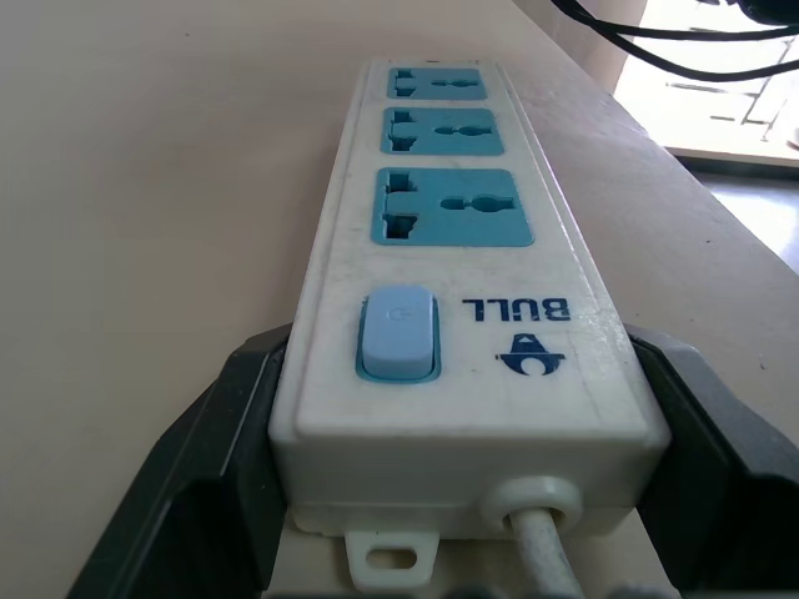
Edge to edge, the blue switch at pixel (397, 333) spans 0.4 in.
